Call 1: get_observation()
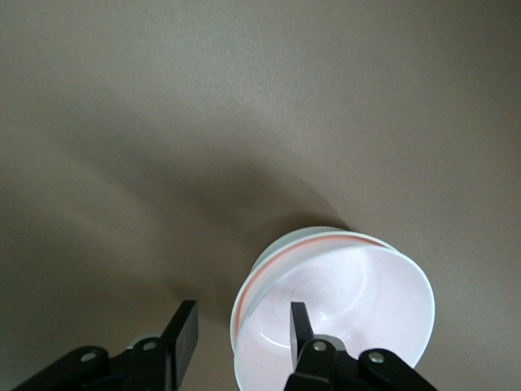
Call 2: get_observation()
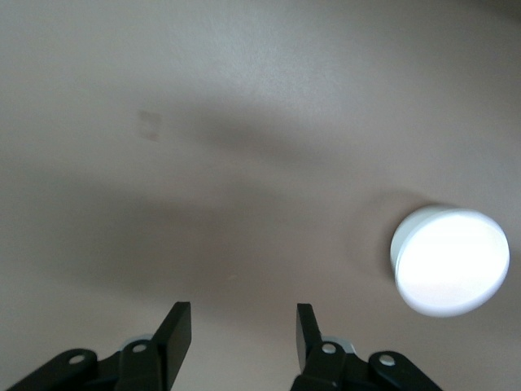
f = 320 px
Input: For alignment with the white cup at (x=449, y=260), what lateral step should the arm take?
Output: Right: 0.216 m
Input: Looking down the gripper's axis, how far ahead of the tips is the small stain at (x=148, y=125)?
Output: 0.179 m
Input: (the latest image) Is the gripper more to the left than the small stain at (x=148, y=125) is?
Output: No
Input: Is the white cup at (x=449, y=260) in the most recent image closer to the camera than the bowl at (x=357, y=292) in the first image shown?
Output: No
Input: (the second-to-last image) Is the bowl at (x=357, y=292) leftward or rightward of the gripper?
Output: Right
